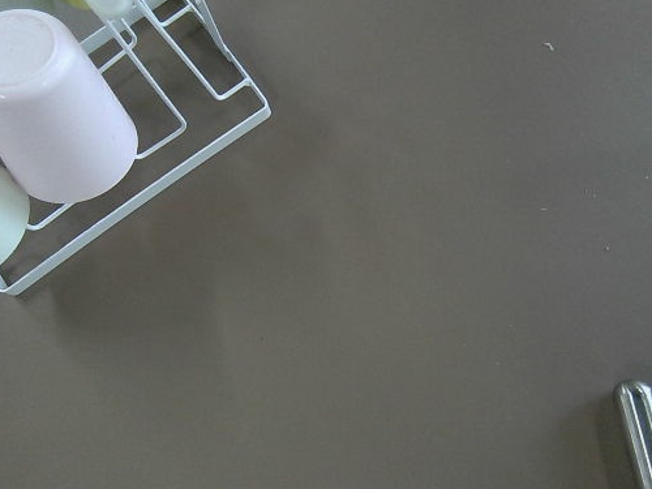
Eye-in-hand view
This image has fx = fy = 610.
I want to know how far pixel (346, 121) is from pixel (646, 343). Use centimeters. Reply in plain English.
distance from pixel (346, 121) to pixel (646, 343) is roughly 25.4 cm
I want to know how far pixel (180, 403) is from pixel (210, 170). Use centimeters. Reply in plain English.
distance from pixel (180, 403) to pixel (210, 170) is roughly 16.5 cm
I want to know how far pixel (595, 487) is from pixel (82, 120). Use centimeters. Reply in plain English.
distance from pixel (595, 487) to pixel (82, 120) is roughly 36.8 cm
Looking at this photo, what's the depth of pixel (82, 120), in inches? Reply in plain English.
From the lens, pixel (82, 120) is about 12.5 in away.
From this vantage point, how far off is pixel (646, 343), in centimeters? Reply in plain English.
The depth of pixel (646, 343) is 38.9 cm.
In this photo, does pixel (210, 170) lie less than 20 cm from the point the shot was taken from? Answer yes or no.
no
